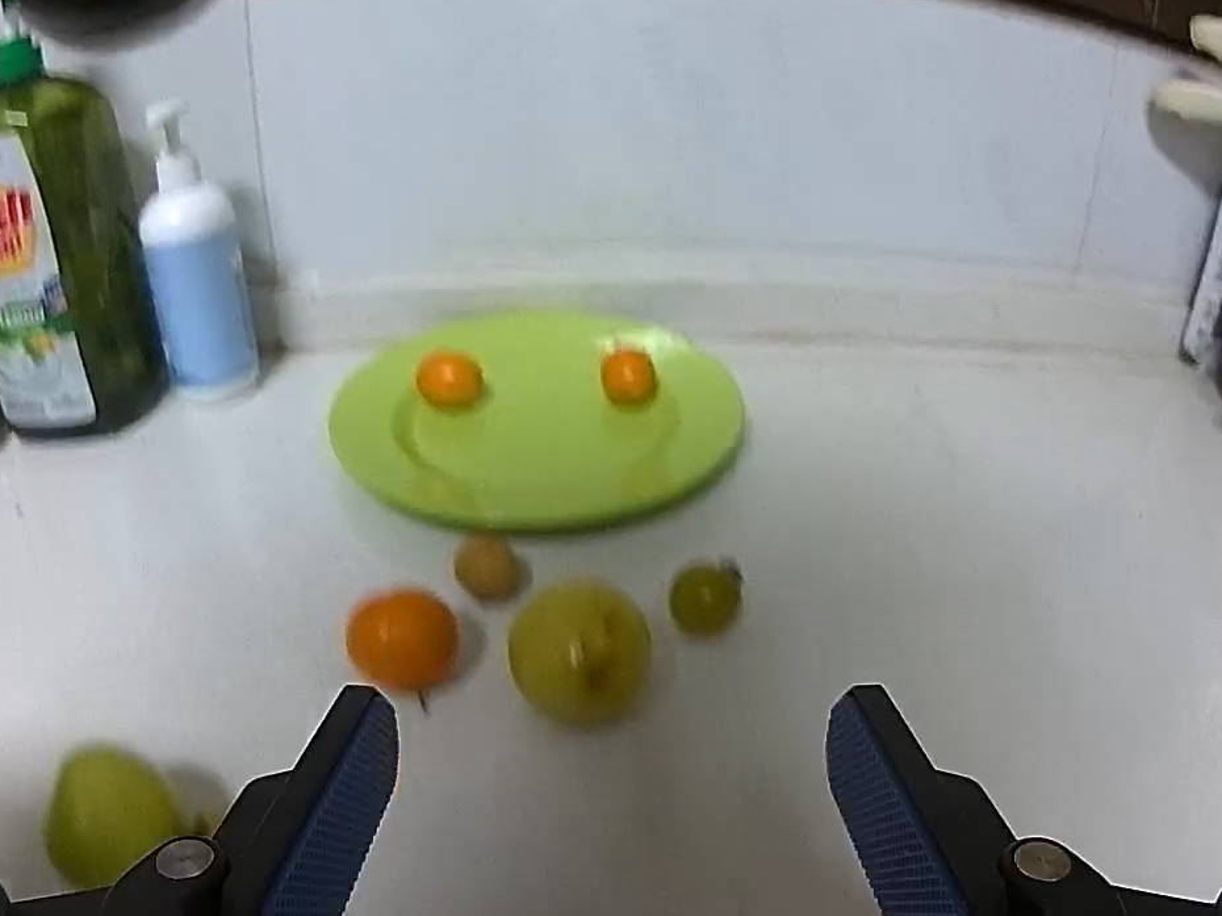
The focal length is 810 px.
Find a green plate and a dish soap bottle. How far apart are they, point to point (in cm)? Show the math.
Green plate: at (538, 455), depth ~ 41.3 cm
Dish soap bottle: at (34, 164), depth ~ 32.9 cm
Gap in the image plane ~ 31.4 cm
Depth gap = 41.3 - 32.9 = 8.4 cm
Distance = sqrt(gap in the image plane**2 + depth gap**2) = sqrt(31.4**2 + 8.4**2) = 32.5 cm
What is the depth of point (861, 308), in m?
0.535
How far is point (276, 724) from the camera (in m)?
0.270
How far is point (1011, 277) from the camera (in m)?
0.537
